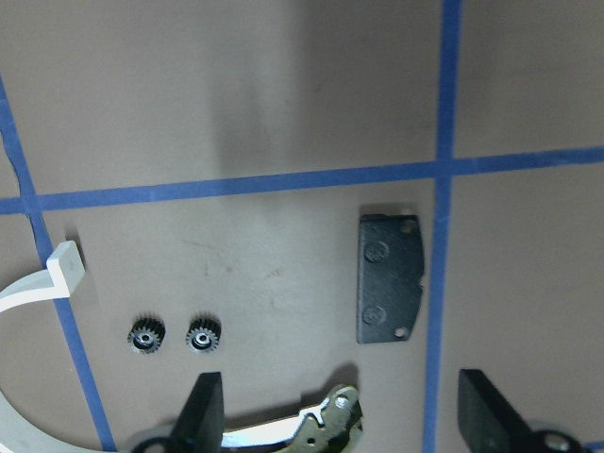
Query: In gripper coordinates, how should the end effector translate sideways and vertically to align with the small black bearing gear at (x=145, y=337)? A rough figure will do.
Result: 12 cm left; 3 cm down
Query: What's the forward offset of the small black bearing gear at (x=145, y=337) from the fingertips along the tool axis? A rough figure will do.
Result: 12 cm
